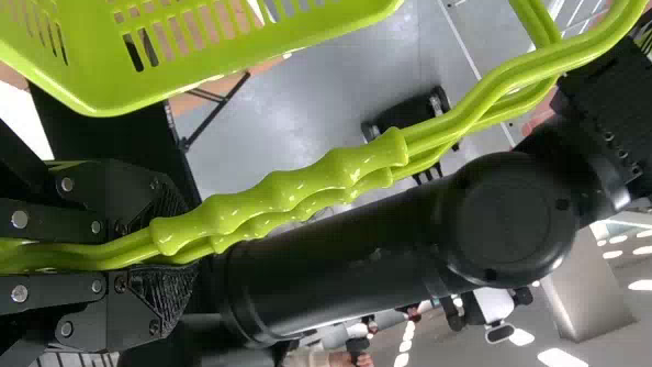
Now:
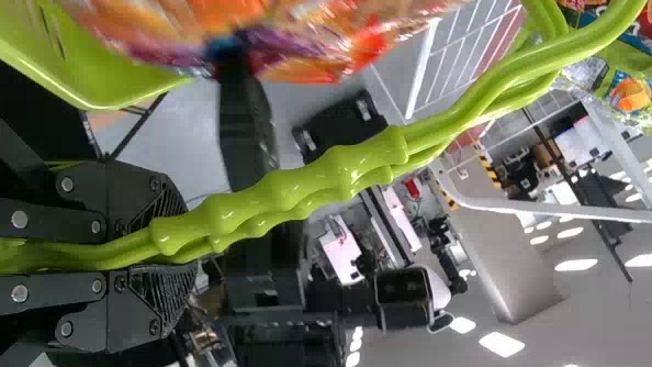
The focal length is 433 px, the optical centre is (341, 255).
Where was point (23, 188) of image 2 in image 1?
on the gripper
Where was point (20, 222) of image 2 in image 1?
on the gripper
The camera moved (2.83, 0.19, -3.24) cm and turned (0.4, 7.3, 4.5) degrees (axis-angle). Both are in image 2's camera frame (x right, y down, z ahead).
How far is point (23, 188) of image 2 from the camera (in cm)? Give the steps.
Match in image 1: it moves with the camera, so can't triangulate
Depth by eye: about 11.6 cm
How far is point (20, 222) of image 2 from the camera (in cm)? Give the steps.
Match in image 1: it moves with the camera, so can't triangulate
Depth by eye: about 11.1 cm
